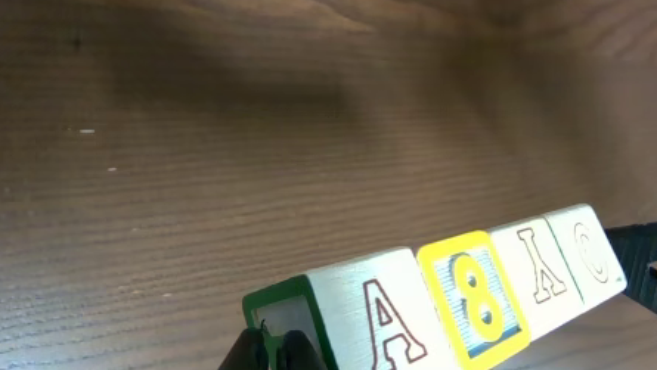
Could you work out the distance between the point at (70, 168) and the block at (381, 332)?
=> 5.6 in.
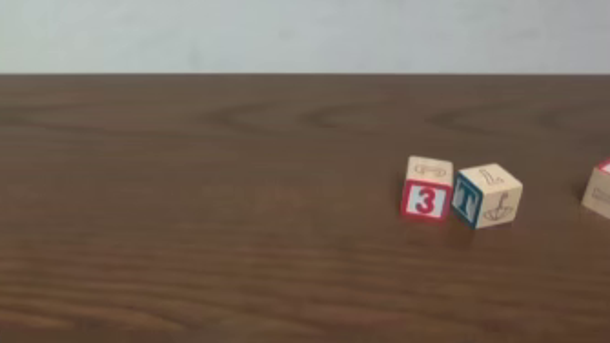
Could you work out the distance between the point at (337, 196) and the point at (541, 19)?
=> 12.2 in.
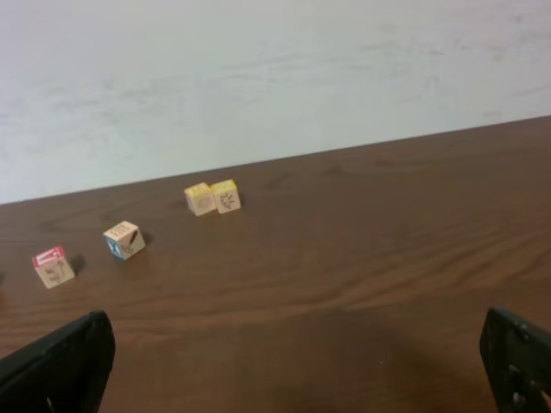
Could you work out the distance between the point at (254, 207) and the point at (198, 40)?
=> 9.6 in.
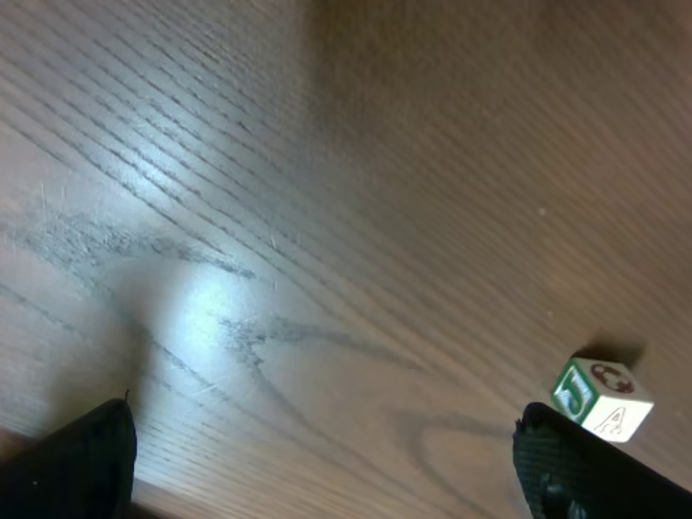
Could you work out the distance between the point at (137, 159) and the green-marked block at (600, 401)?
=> 9.5 in.
